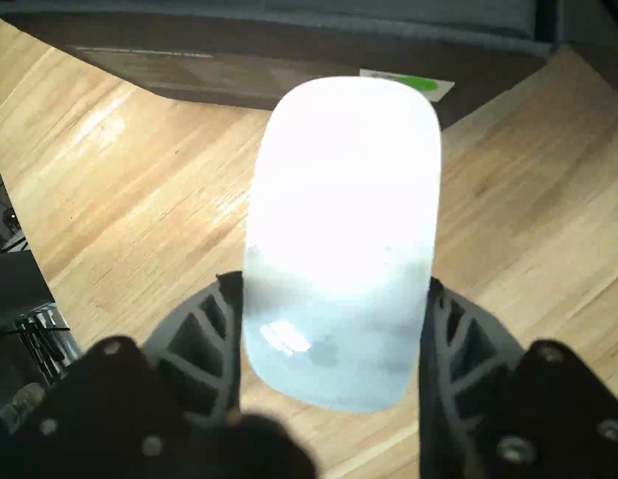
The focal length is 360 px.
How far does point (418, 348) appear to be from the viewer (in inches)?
4.19

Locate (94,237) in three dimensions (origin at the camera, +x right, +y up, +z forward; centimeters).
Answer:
(-17.5, -0.1, 28.8)

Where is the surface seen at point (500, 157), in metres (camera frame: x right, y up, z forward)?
(0.136, 0.056, 0.239)

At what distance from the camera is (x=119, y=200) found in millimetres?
281

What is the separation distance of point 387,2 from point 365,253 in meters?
0.080

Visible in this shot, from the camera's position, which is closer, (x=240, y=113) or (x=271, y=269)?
(x=271, y=269)

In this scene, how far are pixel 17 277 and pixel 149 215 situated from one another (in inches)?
15.96

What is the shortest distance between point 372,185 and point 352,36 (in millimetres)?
47

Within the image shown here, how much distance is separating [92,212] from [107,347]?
0.822 ft

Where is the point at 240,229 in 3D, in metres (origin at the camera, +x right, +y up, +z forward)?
(-0.051, 0.007, 0.270)

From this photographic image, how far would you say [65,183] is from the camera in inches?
11.28

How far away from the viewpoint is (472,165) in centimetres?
24.3

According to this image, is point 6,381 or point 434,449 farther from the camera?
point 6,381

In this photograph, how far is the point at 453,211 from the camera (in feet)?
0.815

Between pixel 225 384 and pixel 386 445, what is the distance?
9.74 inches

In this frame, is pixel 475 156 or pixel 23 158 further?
pixel 23 158

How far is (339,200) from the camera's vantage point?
0.110 meters

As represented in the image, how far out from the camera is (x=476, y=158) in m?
0.242

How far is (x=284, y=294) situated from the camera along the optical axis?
11.3 cm

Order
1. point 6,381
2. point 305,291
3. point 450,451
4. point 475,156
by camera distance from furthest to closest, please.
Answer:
point 6,381 → point 475,156 → point 305,291 → point 450,451

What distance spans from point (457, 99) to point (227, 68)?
0.350ft

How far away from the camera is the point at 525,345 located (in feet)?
0.830

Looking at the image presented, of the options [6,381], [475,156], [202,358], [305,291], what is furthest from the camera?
[6,381]
